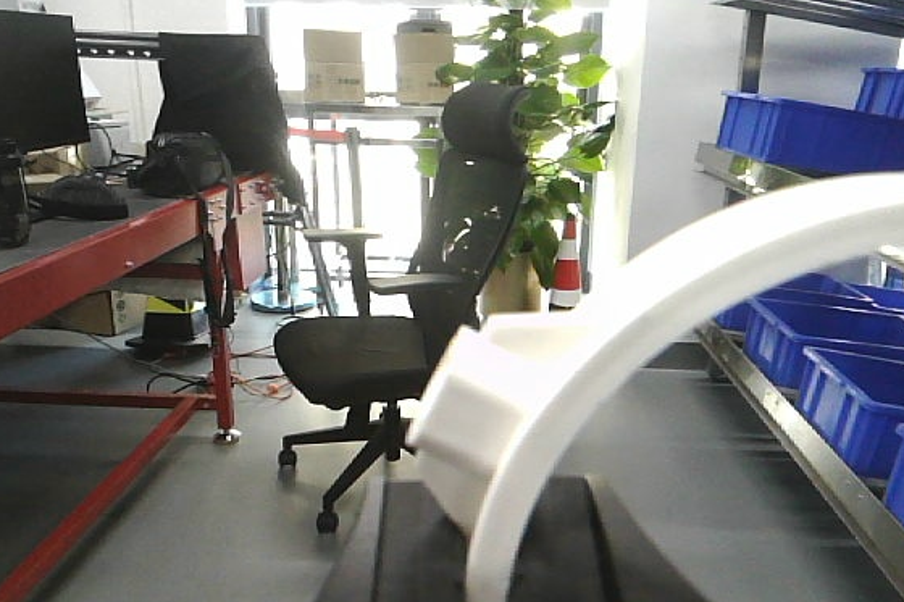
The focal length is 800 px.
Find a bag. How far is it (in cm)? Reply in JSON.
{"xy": [184, 163], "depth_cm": 218.7}
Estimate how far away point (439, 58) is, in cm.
326.9
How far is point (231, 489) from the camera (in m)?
2.202
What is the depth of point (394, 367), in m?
2.004
